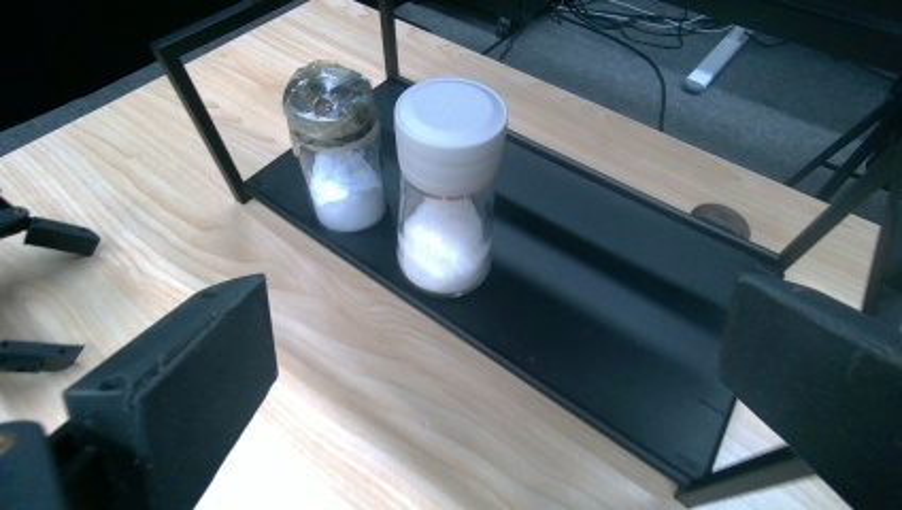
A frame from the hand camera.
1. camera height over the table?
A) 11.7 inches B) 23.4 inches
A)
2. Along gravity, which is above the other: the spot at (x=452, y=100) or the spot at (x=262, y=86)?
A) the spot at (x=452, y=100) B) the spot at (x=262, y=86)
A)
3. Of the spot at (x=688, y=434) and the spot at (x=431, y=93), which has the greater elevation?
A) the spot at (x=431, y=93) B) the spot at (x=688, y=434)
A)
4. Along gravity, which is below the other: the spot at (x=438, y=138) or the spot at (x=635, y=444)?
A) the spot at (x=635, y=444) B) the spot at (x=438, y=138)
A)
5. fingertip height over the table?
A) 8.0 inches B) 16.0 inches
A)
